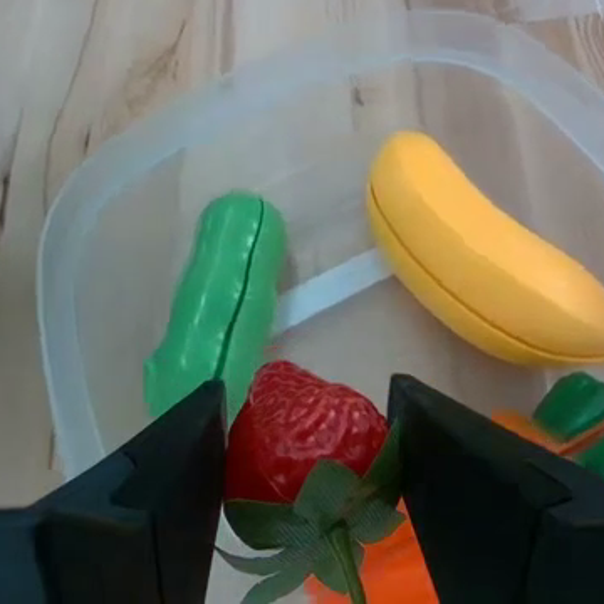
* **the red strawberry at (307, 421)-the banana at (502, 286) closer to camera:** red strawberry
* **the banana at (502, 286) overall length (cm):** 8.4
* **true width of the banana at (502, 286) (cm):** 3.4
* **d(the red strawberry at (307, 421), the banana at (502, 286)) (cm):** 8.3
